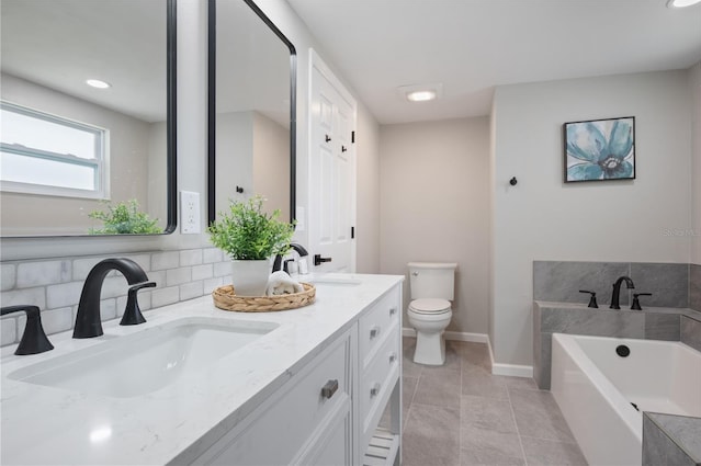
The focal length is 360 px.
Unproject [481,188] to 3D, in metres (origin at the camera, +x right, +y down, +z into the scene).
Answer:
(1.33, -0.46, 3.69)

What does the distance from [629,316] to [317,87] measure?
2.57m

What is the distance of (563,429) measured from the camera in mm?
2103

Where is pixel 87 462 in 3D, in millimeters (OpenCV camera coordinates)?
(-259, 225, 358)

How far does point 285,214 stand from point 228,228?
76 cm

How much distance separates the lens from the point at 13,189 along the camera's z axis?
727 millimetres

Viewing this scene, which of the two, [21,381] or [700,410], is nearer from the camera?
[21,381]

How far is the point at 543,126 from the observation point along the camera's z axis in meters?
2.82

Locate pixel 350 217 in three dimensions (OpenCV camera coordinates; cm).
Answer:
(0, -12, 285)

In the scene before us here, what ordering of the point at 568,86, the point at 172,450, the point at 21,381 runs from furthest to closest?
the point at 568,86 → the point at 21,381 → the point at 172,450

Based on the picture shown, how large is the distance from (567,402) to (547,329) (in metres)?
0.56

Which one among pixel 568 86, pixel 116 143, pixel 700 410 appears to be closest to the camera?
pixel 116 143

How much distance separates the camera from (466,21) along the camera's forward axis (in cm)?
203

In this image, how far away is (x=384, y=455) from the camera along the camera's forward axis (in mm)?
1660

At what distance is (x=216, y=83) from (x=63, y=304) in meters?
0.89

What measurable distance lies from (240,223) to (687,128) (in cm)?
317

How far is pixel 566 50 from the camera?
235cm

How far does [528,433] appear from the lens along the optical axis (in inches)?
80.9

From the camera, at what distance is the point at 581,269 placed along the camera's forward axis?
275cm

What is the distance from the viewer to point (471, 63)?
253cm

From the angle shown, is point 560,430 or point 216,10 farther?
point 560,430

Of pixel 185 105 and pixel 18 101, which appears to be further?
pixel 185 105

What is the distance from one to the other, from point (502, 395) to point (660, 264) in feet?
4.86
